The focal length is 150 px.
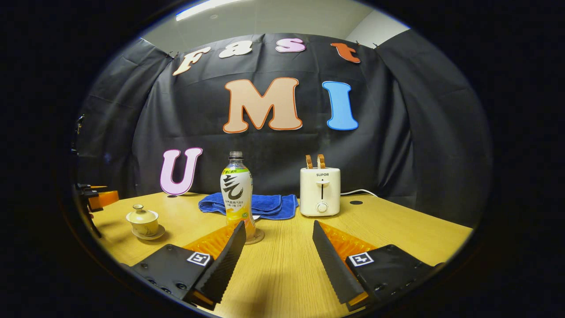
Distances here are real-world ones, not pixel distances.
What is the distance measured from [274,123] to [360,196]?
1.896 ft

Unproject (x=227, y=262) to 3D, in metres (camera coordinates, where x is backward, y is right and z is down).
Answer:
(-0.066, -0.036, 0.074)

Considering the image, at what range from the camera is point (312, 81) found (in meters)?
0.633

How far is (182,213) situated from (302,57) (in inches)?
42.06

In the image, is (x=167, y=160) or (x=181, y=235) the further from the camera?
(x=167, y=160)

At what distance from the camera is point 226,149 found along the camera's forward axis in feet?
2.074

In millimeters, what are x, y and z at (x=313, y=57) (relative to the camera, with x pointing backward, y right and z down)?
(-618, 183, -726)

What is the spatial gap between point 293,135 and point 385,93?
2.084ft

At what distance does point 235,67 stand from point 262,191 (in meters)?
0.776

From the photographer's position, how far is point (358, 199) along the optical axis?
56.1 cm

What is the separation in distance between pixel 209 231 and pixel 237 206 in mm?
164

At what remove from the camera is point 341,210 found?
1.498 ft

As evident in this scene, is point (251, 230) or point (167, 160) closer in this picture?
point (251, 230)

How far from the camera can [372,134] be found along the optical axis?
1.969ft

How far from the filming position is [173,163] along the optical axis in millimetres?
593

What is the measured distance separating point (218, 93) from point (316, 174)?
64.1 cm

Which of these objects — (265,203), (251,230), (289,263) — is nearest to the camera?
(289,263)

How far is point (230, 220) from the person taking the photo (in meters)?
0.256

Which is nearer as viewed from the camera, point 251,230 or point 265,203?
point 251,230

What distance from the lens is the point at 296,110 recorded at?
64.1 centimetres

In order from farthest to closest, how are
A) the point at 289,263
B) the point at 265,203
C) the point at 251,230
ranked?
the point at 265,203
the point at 251,230
the point at 289,263

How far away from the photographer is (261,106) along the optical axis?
62.9 cm

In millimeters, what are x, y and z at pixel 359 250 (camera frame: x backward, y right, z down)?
(-71, 54, 71)
